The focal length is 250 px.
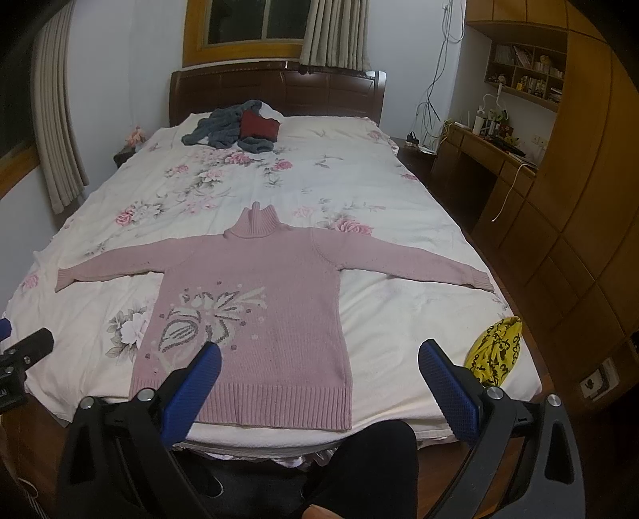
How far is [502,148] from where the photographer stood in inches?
52.71

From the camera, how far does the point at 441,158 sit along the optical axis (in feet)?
6.66

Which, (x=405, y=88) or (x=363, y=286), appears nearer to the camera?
(x=363, y=286)

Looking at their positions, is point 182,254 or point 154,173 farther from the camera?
point 154,173

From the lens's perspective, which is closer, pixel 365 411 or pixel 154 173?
pixel 365 411

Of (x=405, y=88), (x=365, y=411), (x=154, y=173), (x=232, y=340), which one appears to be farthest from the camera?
(x=405, y=88)

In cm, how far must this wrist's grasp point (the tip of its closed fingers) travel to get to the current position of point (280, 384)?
29.1

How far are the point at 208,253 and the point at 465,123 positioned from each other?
8.495ft

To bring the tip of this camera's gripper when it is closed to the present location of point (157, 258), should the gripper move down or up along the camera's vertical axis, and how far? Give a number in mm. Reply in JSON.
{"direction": "up", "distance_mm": 69}

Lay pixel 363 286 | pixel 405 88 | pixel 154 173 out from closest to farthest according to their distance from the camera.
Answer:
pixel 363 286
pixel 154 173
pixel 405 88

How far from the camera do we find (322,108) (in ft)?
5.43

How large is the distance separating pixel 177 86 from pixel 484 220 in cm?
275.3

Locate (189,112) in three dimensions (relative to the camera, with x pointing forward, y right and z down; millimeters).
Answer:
(1487, -1086, -1306)

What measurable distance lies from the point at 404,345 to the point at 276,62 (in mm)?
2081

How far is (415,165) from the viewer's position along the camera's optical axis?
6.132 feet

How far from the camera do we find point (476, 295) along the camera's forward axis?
1.834 ft

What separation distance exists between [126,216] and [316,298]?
790mm

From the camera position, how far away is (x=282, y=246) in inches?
25.57

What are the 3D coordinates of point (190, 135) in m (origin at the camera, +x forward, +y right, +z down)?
(1.220, -0.829, -0.856)

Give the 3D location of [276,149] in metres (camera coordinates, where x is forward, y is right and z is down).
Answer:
(1.201, -0.242, -0.656)

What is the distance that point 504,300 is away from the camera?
0.55 meters

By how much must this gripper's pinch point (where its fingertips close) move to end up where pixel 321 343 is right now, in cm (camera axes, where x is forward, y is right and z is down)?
(30.8, 0.0, 9.7)

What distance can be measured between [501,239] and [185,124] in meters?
2.43

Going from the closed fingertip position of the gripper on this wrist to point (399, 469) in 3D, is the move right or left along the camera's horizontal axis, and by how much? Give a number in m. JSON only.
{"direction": "right", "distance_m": 0.113}

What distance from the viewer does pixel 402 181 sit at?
1.07m

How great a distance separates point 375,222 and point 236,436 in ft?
2.28

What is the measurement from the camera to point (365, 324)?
0.49 metres
